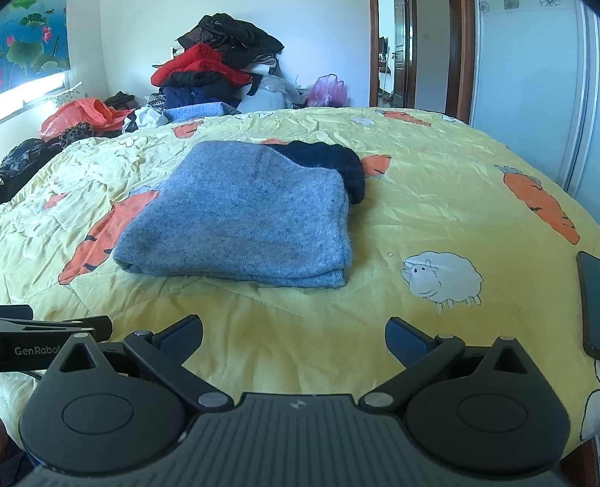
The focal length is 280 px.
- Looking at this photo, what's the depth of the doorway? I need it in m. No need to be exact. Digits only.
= 3.54
